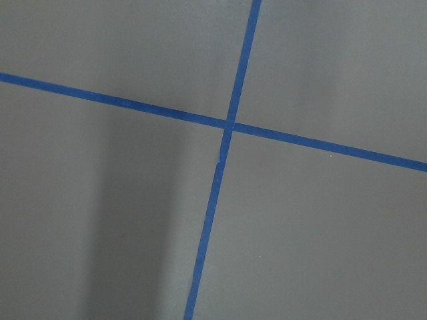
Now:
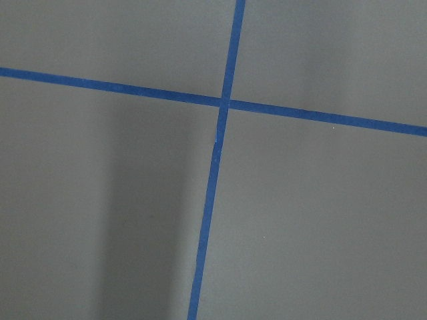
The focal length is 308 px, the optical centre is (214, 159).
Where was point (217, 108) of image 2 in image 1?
[222, 129]
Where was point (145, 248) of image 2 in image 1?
[142, 261]
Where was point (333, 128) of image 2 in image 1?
[330, 155]
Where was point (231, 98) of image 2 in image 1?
[235, 121]
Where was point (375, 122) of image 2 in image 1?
[369, 152]
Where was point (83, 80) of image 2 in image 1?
[92, 94]
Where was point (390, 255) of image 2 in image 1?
[376, 277]
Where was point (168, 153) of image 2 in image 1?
[171, 170]
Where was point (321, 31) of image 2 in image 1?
[324, 64]
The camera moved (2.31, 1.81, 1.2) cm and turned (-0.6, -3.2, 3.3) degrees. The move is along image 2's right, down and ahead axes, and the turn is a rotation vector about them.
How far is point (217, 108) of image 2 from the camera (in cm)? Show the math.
In image 1: (222, 129)
Lens distortion: small
Without the rotation = (222, 129) rotated by (0.6, 3.2, -3.3) degrees = (237, 125)
Parallax in x = 237 - 217 = 20 px
Pixels from centre = 237 - 214 = 23 px
Depth = (focal length × move right - pixels from centre × move ahead) / parallax = (308 × 2.31 - 23 × 1.2) / 20 = (711.48 - 27.6) / 20 = 683.88 / 20 = 34.2 cm
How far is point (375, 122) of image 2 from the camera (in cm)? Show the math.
In image 1: (369, 152)
Lens distortion: small
Without the rotation = (369, 152) rotated by (0.6, 3.2, -3.3) degrees = (390, 139)
Parallax in y = 139 - 122 = 17 px
Pixels from centre = 139 - 159 = -20 px
Depth = (focal length × move down - pixels from centre × move ahead) / parallax = (308 × 1.81 - (-20) × 1.2) / 17 = (557.48 - (-24)) / 17 = 581.48 / 17 = 34.2 cm
